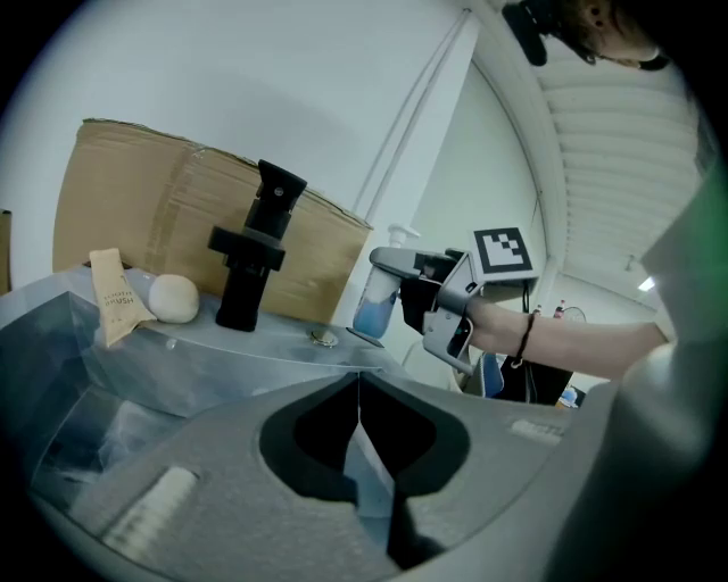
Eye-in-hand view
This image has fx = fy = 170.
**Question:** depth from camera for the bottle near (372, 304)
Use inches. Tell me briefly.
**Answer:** The camera is separated from the bottle near (372, 304) by 9 in.

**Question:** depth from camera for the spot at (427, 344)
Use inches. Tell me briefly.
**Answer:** The camera is separated from the spot at (427, 344) by 7 in.

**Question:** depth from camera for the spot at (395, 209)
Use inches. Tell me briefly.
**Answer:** The camera is separated from the spot at (395, 209) by 13 in.

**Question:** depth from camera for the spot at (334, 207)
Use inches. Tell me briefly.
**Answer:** The camera is separated from the spot at (334, 207) by 10 in.

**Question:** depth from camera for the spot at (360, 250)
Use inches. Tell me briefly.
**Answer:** The camera is separated from the spot at (360, 250) by 12 in.

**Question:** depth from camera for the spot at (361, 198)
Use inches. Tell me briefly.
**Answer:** The camera is separated from the spot at (361, 198) by 12 in.

